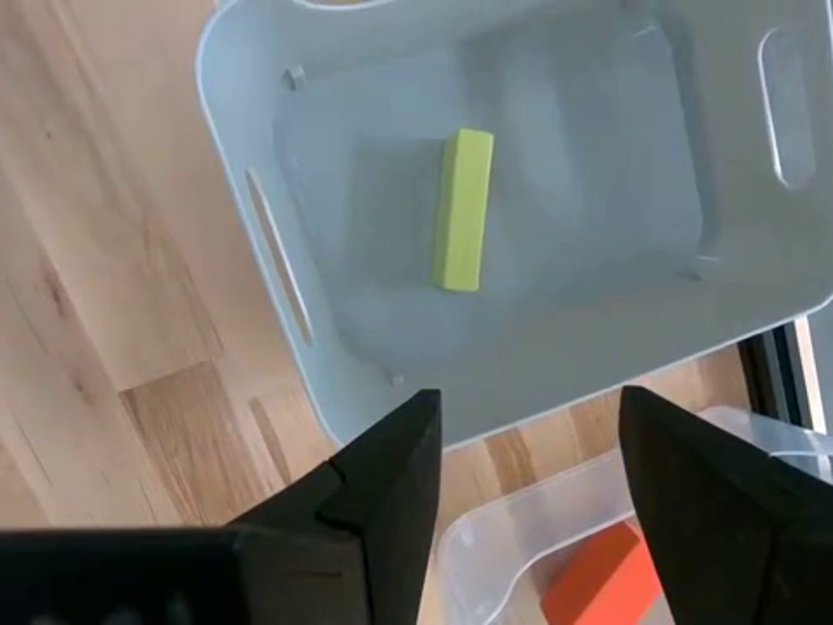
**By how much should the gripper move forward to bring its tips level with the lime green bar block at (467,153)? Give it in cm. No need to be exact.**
Around 13 centimetres to go.

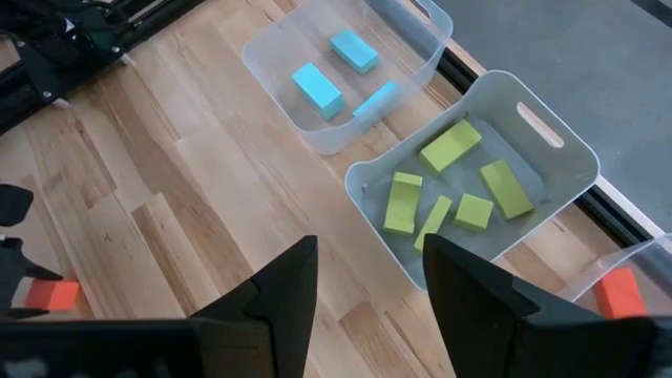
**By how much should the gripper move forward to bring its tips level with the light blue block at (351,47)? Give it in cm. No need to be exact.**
Around 36 centimetres to go.

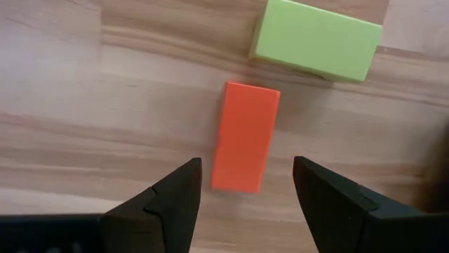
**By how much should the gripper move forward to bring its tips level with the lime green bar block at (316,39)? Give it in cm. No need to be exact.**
Around 3 centimetres to go.

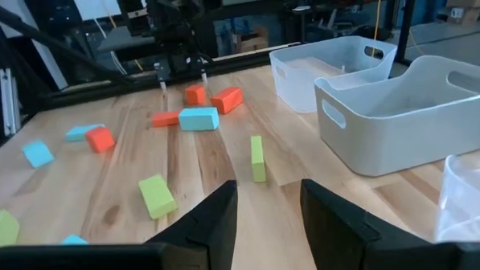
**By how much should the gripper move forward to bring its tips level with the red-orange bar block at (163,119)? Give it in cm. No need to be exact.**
Around 37 centimetres to go.

